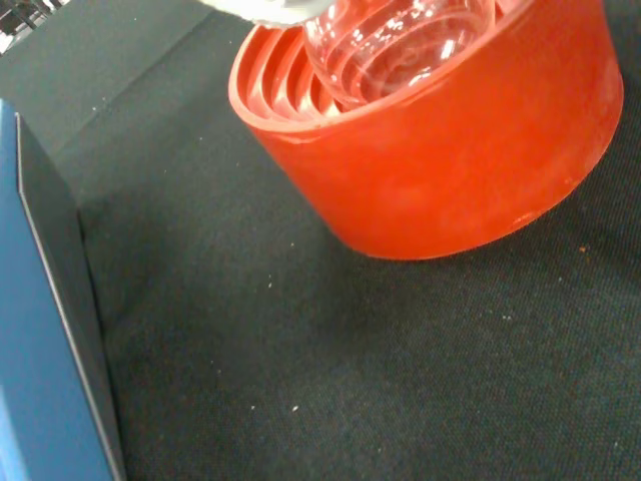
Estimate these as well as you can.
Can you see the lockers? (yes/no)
no
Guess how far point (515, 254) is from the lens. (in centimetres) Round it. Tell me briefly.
Depth: 15 centimetres.
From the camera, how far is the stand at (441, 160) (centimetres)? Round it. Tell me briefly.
13 centimetres or so.
